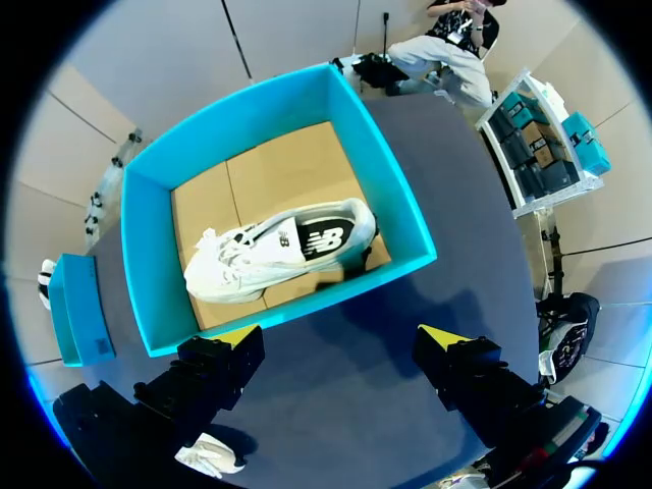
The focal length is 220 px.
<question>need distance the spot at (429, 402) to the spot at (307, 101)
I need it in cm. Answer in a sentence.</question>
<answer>The real-world distance between the spot at (429, 402) and the spot at (307, 101) is approximately 57.9 centimeters.</answer>
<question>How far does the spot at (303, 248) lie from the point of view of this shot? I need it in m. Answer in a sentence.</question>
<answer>The spot at (303, 248) lies at roughly 0.277 meters from the camera.</answer>
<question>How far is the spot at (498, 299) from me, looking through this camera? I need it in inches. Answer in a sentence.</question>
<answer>From where the picture was taken, the spot at (498, 299) is about 13.2 inches away.</answer>
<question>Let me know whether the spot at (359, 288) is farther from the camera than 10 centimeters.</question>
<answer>yes</answer>
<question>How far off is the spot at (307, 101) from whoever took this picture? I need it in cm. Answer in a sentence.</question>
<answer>In camera coordinates, the spot at (307, 101) has a depth of 28.3 centimeters.</answer>
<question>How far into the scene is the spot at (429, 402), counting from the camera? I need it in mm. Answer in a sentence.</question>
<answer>In camera coordinates, the spot at (429, 402) has a depth of 309 millimeters.</answer>
